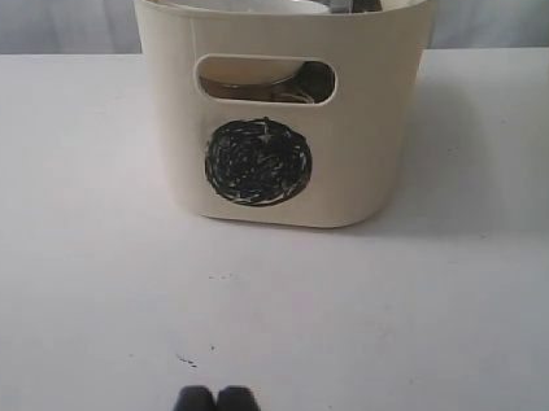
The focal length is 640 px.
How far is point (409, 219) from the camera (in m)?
0.429
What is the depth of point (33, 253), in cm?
41.6
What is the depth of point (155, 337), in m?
0.350
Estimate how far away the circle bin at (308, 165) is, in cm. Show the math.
Physical size ≈ 14.9 cm
Edges: (155, 104), (408, 104)
Size in pixels = 408 - 155 = 253 px
Distance from the camera = focal length · physical size / size in pixels = 640 · 14.9 / 253 = 37.7 cm
